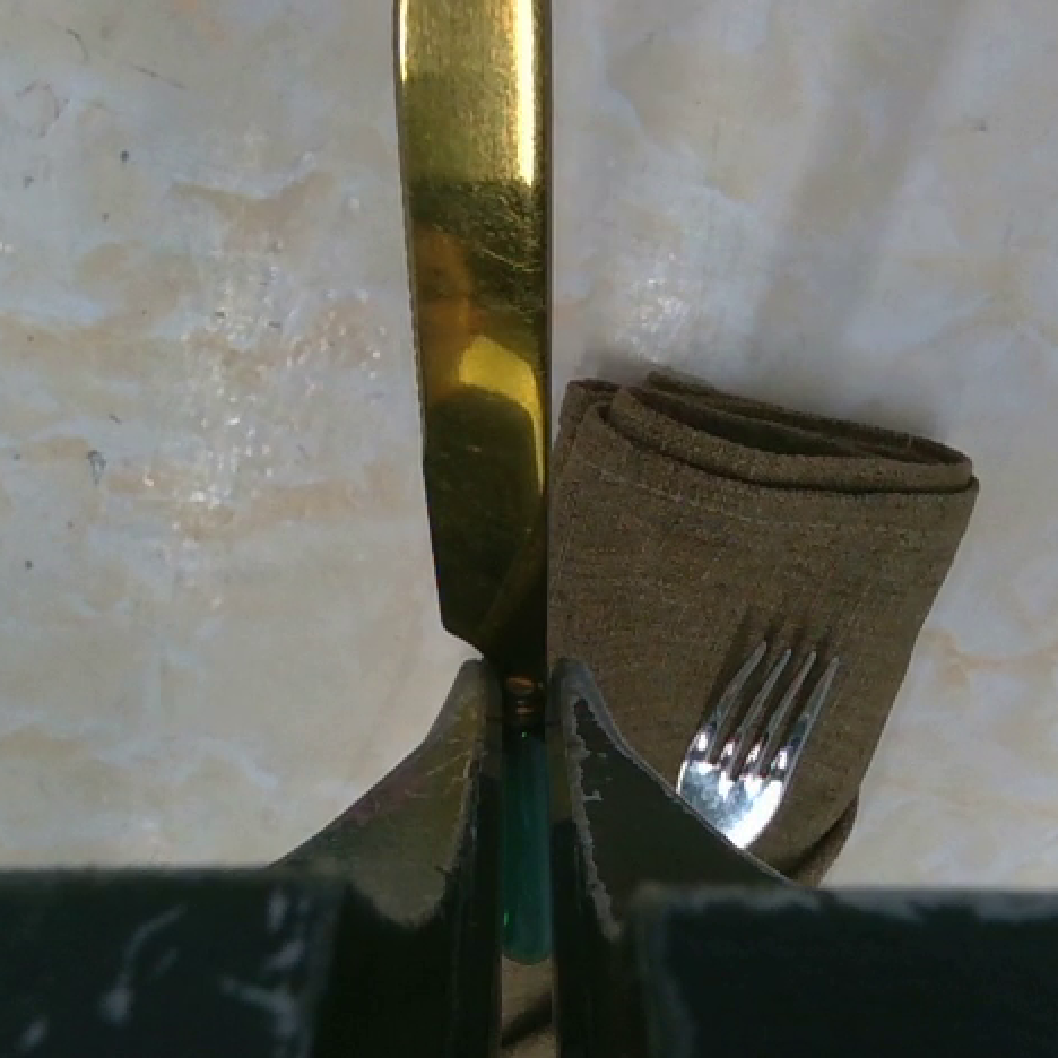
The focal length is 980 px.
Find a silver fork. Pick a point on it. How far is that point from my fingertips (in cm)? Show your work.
Where the fingertips would meet: pixel (533, 684), depth ≈ 14.9 cm
Silver fork: pixel (740, 758), depth ≈ 21.0 cm
Ahead = object depth - fingertip depth = 21.0 - 14.9 = 6.1 cm
Right of the fingertips ≈ 4.3 cm
Down from the fingertips ≈ 2.4 cm
Total distance = sqrt(ahead^2 + right^2 + down^2) = sqrt(6.1^2 + 4.3^2 + 2.4^2) = 7.8 cm
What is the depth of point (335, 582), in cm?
20.8
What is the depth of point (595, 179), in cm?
18.1
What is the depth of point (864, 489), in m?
0.180
